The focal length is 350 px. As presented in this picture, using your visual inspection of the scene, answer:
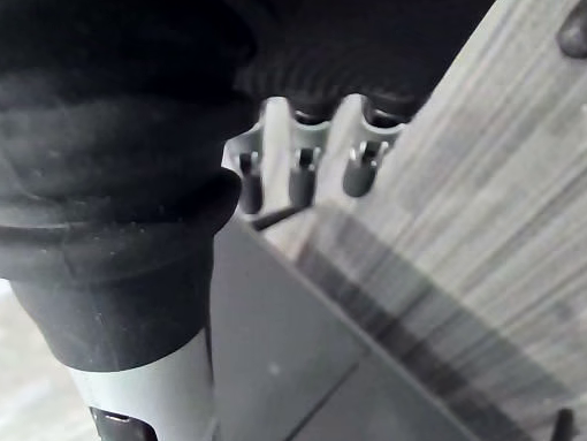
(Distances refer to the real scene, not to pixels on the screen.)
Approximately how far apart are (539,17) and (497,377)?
0.635 metres

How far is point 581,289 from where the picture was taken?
1.838 ft

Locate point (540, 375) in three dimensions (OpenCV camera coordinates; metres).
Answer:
(0.460, 0.291, 0.652)

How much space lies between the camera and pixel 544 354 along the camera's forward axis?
2.071 feet

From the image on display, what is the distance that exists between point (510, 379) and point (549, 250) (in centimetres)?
29.7

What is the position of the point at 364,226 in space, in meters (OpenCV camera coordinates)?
(0.160, 0.015, 0.800)

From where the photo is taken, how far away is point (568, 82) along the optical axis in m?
0.492

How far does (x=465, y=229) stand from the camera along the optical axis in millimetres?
651

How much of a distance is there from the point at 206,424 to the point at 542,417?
0.849 meters

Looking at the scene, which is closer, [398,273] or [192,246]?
[192,246]

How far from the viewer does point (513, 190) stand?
57.6cm

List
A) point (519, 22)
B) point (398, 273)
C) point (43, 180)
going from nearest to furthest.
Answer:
point (43, 180) < point (519, 22) < point (398, 273)

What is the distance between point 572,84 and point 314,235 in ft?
1.887

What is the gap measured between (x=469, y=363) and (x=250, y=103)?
848mm

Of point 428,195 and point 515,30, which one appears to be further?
point 428,195

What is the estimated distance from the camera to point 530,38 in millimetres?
502

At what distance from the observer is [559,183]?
1.753 feet

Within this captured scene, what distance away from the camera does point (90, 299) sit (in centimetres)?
5.4

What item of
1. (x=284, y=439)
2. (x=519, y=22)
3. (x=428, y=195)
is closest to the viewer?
(x=284, y=439)

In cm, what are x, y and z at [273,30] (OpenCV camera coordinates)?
(-0.4, -3.3, 6.3)

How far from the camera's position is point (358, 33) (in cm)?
7.5

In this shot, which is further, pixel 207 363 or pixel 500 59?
pixel 500 59

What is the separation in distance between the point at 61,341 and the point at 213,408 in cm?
4.5
